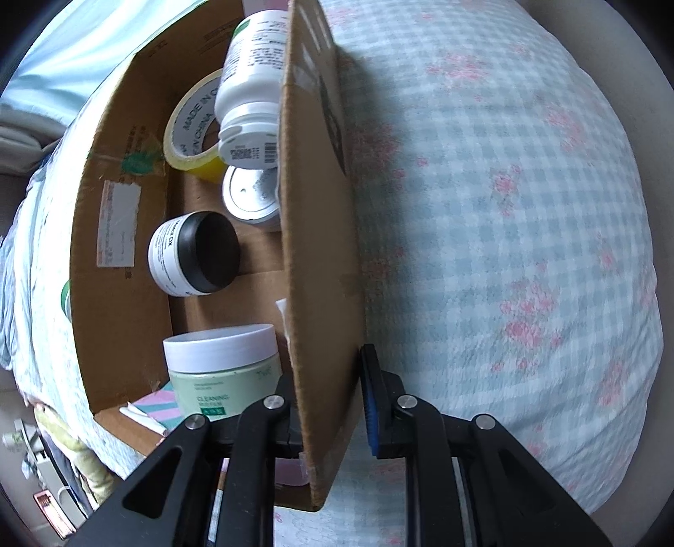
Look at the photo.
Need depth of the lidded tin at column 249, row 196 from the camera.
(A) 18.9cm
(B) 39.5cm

(A) 18.9cm

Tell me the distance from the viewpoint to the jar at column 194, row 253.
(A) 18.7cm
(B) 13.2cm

(A) 18.7cm

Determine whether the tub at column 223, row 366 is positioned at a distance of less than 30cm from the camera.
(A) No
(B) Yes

(B) Yes

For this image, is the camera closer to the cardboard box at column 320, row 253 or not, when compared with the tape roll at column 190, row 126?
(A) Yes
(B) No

(A) Yes

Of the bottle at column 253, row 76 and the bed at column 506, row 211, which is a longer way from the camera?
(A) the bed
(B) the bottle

(A) the bed

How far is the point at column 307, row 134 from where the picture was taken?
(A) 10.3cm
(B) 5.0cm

(A) 10.3cm

